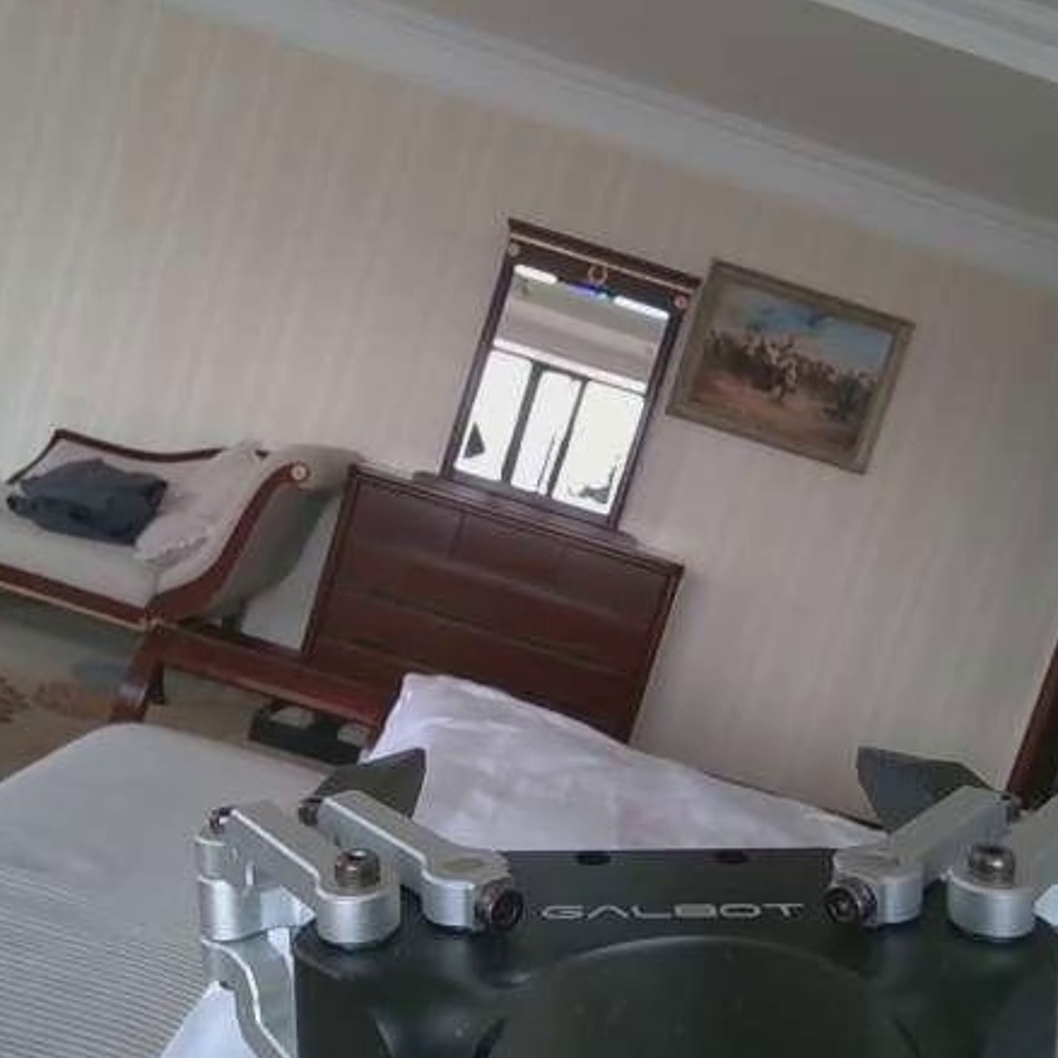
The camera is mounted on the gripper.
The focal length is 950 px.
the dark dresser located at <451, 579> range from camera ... 3.17 meters.
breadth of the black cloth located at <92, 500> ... 0.26 meters.
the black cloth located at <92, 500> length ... 0.43 meters.
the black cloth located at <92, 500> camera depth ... 3.00 meters.
